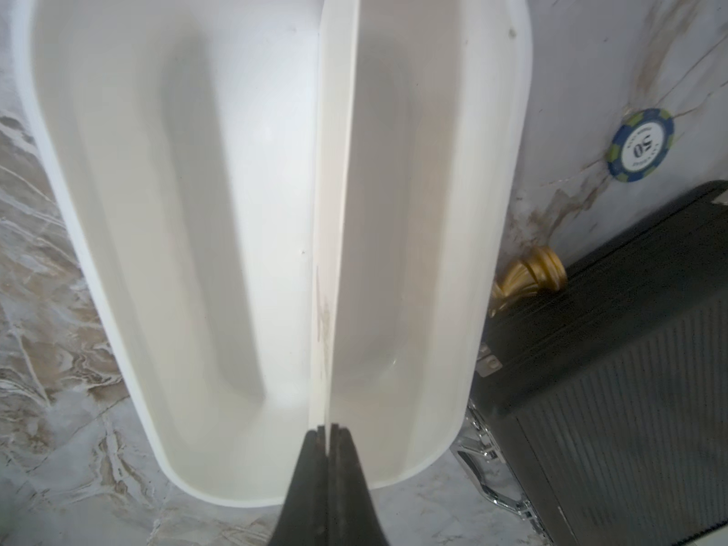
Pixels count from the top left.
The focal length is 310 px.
Query: Distance, the white storage box near (97, 235) to the spot at (219, 253), in cm?
Result: About 7.2 centimeters, straight-line.
Query: Which lies at the greater depth: the white storage box near (97, 235) or the spot at (617, 141)?
Result: My answer is the spot at (617, 141).
Query: How far is the spot at (219, 253) from where the picture was taken, in cm?
Result: Depth: 17.2 centimeters.
Query: In this picture, how far from the camera is the spot at (265, 83), in cm?
Result: I'd estimate 14.6 centimeters.
Query: How much distance separates the camera from the spot at (252, 37), in cm?
Result: Around 13.8 centimeters.
Query: How much farther into the scene does the spot at (87, 374) lie than the spot at (3, 250), in cm?
Result: That's about 3.8 centimeters.
Query: Depth of the spot at (512, 442) from the viewer, in cm?
Result: Looks like 20.0 centimeters.
